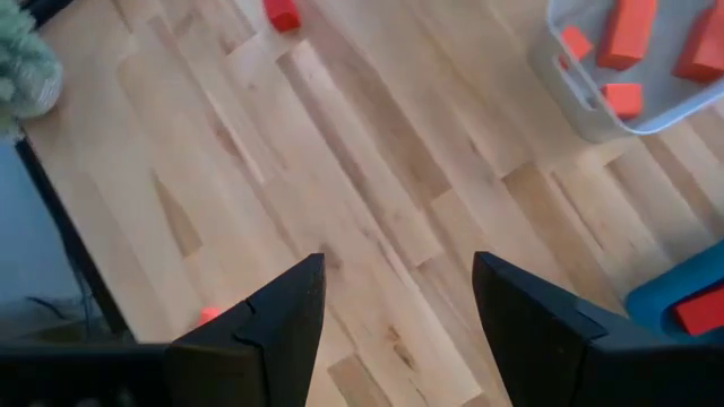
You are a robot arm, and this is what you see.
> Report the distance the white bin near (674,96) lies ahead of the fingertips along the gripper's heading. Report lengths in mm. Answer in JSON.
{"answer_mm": 275}
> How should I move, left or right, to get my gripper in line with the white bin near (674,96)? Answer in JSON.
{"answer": "right"}
